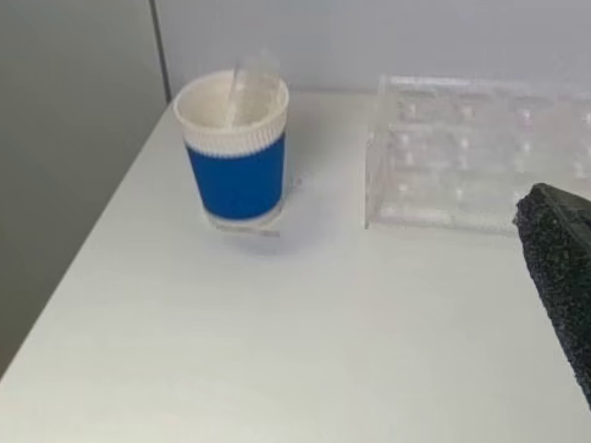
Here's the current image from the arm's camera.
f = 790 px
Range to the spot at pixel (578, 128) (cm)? 56.7 cm from the camera.
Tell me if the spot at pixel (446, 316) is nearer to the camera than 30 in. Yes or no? Yes.
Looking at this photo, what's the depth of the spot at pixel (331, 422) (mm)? Looks like 443 mm.
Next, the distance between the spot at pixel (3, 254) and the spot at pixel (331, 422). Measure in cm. The distance is about 75.2 cm.
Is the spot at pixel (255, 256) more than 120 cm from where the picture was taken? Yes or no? No.
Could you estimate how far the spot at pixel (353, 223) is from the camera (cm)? Depth: 57.7 cm.
